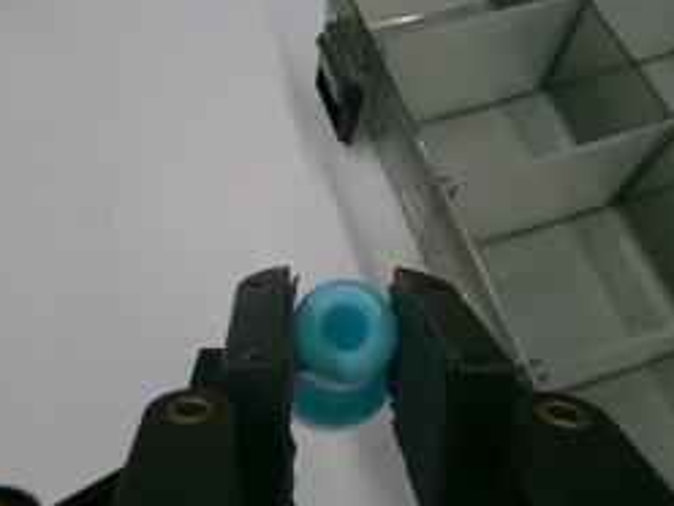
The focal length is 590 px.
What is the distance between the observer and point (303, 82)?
21.6 cm

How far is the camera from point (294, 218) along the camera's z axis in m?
0.192

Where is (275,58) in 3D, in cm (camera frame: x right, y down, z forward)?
(-2.3, -7.2, 22.2)

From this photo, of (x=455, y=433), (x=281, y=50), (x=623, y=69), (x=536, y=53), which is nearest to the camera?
(x=455, y=433)

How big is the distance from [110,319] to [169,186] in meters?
0.050

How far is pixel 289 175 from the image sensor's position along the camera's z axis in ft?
0.653

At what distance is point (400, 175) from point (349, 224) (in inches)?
0.94

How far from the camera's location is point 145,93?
8.43 inches

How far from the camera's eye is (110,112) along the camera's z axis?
8.26 inches

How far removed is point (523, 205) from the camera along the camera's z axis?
0.170 m

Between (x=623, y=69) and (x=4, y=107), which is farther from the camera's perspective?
(x=4, y=107)

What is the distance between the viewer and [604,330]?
0.577ft

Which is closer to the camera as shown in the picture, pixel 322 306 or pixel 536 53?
pixel 322 306

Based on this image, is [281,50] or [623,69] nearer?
[623,69]

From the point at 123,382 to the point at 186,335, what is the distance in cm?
2.2

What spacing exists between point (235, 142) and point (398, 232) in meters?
0.065

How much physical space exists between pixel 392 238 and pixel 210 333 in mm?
64

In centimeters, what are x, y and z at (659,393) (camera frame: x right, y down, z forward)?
(8.7, 3.8, 16.8)

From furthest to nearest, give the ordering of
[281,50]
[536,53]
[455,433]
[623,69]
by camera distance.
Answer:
[281,50] → [536,53] → [623,69] → [455,433]

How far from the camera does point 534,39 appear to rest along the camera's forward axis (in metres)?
0.187

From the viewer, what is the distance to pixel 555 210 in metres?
0.182

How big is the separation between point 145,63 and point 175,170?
0.167 feet

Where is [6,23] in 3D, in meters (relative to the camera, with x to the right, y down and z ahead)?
(-0.134, -0.093, 0.229)
